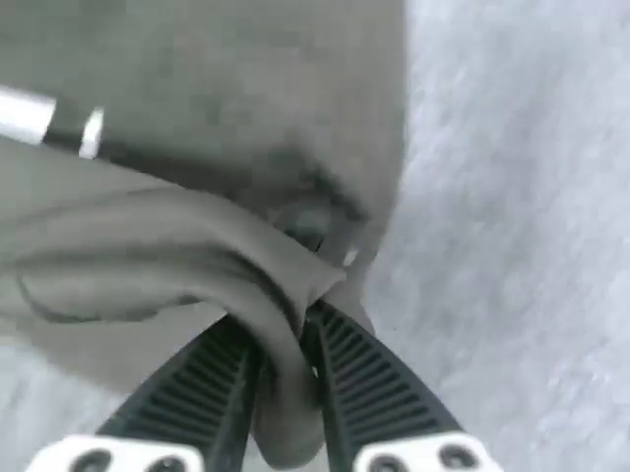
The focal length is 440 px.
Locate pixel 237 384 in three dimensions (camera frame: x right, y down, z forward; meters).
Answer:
(-0.019, 0.032, 0.096)

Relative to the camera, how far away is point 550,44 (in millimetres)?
204

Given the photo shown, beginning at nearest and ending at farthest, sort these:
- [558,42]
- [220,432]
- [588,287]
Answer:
1. [220,432]
2. [558,42]
3. [588,287]

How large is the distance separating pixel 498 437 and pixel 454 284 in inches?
3.75

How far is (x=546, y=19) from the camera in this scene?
20.1 centimetres

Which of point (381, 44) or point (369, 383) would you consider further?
point (381, 44)

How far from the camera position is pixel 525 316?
232 millimetres

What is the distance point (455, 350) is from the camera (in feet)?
0.743

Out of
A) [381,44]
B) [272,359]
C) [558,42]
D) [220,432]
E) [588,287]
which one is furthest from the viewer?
[588,287]

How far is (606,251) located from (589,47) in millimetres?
103

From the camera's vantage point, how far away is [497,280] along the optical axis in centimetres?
22.3

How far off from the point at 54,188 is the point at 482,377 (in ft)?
0.698

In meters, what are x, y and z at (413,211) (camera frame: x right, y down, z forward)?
(0.042, -0.011, 0.206)

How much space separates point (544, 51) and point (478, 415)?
184mm

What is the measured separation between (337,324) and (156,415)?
2.05 inches

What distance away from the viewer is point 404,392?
0.093 meters

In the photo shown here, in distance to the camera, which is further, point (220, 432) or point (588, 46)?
point (588, 46)

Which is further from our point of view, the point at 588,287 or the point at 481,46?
the point at 588,287

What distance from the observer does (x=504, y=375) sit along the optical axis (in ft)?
0.777

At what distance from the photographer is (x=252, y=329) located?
0.115 metres

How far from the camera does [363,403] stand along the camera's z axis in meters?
0.091

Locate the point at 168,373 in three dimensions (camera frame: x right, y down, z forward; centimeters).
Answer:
(-3.3, 2.9, 9.4)

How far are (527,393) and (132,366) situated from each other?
20.1 cm
